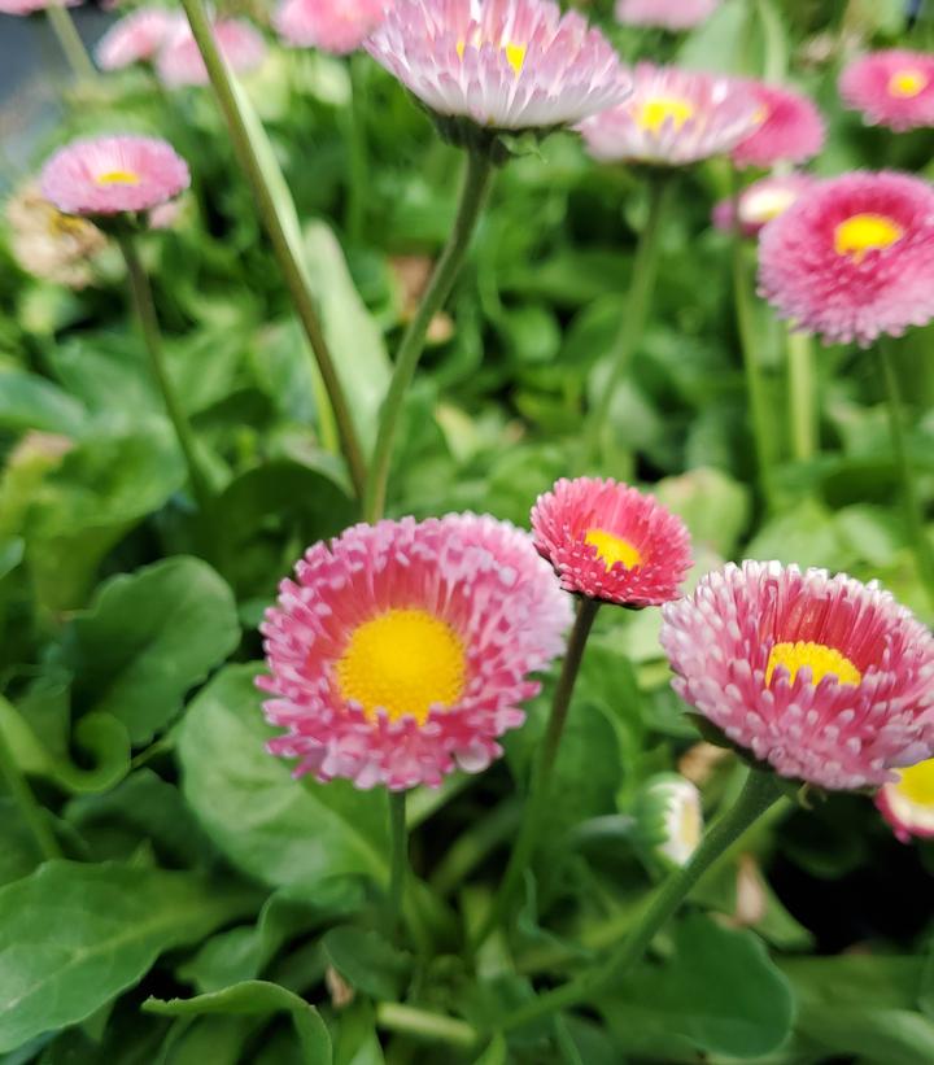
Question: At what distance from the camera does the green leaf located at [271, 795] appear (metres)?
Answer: 0.217 m

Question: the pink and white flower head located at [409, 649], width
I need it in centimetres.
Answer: 3.5 cm

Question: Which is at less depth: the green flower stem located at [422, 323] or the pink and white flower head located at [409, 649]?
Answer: the pink and white flower head

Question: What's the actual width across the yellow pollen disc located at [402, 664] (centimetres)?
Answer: 1.4 cm

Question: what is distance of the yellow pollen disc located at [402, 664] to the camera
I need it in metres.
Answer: 0.160 m

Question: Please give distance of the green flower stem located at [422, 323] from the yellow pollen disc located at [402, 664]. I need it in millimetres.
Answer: 60 mm

